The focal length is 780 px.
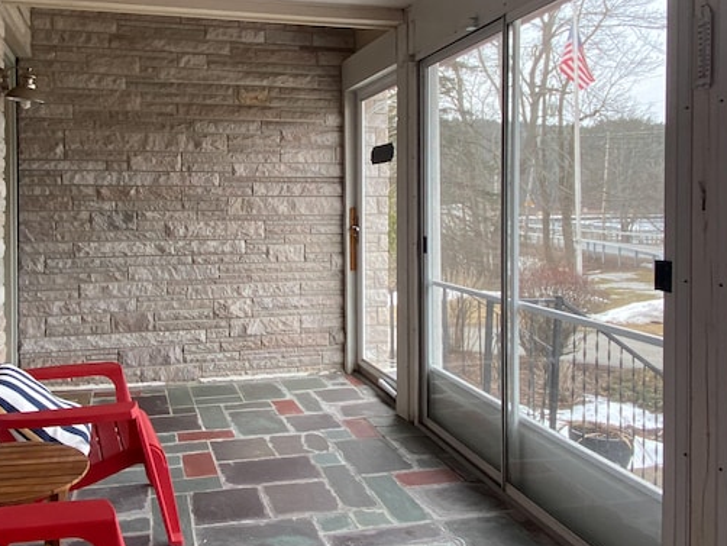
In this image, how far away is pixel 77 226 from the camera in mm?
5085

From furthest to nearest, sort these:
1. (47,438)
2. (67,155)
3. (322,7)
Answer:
1. (67,155)
2. (322,7)
3. (47,438)

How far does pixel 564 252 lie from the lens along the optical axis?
9.14 feet

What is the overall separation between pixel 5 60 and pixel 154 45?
116 centimetres

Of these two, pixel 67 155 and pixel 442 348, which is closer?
pixel 442 348

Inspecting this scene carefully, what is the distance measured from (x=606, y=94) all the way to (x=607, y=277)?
592mm

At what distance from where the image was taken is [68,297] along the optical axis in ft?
16.7

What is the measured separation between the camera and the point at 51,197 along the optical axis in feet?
16.5

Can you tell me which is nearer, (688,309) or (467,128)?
(688,309)

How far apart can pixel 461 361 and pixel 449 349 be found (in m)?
0.16

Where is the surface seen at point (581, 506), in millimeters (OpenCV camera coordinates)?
(755, 807, 2710)

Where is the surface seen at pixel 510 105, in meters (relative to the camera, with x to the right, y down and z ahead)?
(0.58, -0.67, 3.07)

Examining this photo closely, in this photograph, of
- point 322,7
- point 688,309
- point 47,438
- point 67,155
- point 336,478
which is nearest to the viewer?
point 688,309

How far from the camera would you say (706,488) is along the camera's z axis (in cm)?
205

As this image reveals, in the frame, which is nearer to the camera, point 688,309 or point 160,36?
point 688,309

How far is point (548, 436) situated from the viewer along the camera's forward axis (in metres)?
2.94

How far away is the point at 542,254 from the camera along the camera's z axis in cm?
293

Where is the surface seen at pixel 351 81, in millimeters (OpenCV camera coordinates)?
(-84, -1301, 5269)

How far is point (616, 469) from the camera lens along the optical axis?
2.54 meters

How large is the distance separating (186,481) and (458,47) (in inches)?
90.2

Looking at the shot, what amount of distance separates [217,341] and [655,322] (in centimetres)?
362

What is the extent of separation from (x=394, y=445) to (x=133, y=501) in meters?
1.32

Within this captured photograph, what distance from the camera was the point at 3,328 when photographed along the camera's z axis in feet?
13.2
